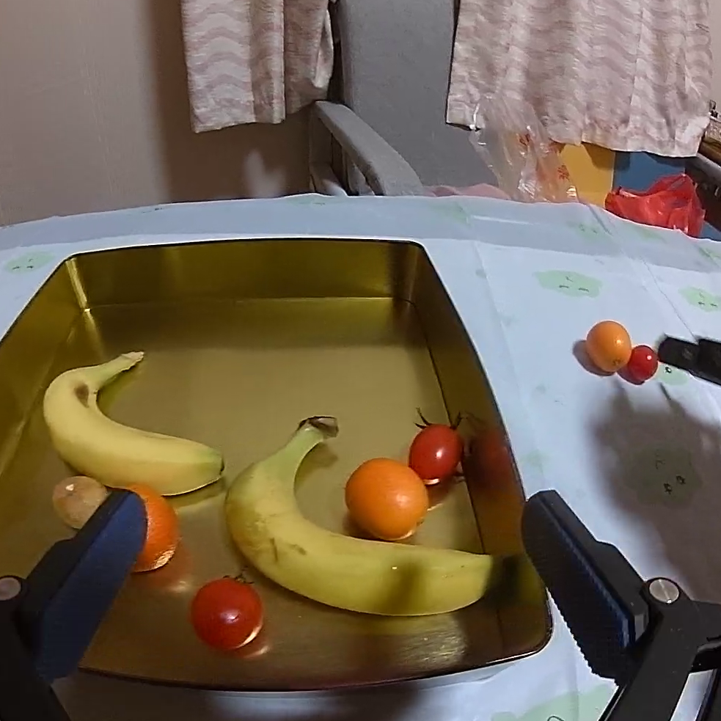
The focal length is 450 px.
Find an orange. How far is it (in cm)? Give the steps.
Location: (387, 502)
Opposite edges: (362, 529), (410, 468)
Span in the image = √((410 - 362)² + (529 - 468)²) = 78 px
Physical span ≈ 3.5 cm
Depth = focal length × physical span / span in the image = 450 × 3.5 / 78 = 20.2 cm
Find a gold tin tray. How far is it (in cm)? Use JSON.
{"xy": [257, 336], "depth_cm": 31.2}
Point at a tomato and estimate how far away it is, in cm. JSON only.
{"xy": [224, 607], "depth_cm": 15.4}
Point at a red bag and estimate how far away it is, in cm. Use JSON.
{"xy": [672, 204], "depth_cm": 72.8}
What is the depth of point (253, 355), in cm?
29.7
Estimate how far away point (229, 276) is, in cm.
32.8
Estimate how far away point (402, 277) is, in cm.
33.7
